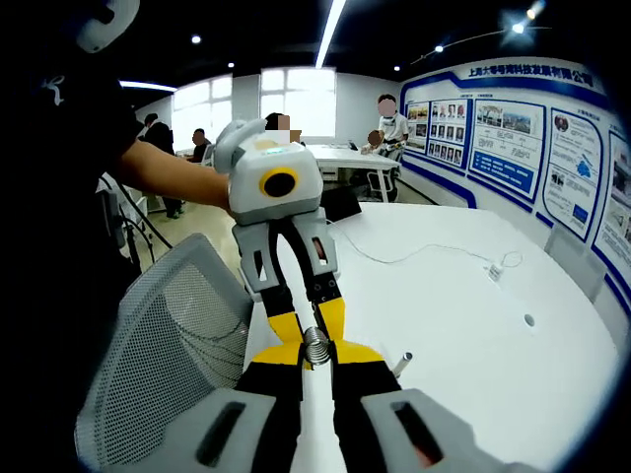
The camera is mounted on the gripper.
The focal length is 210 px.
Estimate how far from the lens the spot at pixel column 328, row 148 is.
124.1 inches.
What's the depth of the spot at pixel column 364, row 134 in this frame?
161.5 inches.
what depth is the spot at pixel column 292, row 207 at
6.7 inches.
Work out how far the spot at pixel column 300, row 97 is from the camera's viewpoint.
143.9 inches.
Which is nearer in depth, the spot at pixel column 391, row 243 or the spot at pixel column 229, row 282?
The spot at pixel column 229, row 282.
